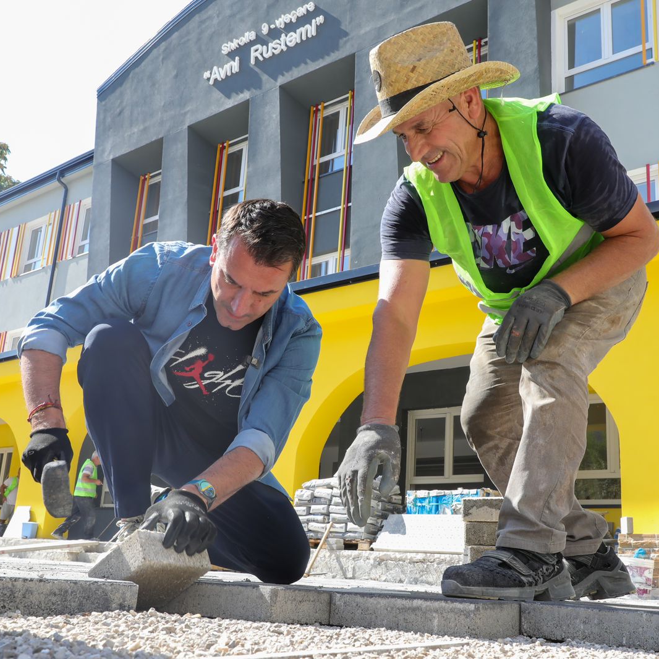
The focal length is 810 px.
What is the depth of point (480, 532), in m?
4.180
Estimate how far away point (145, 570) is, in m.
2.453
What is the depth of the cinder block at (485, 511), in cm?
416.8
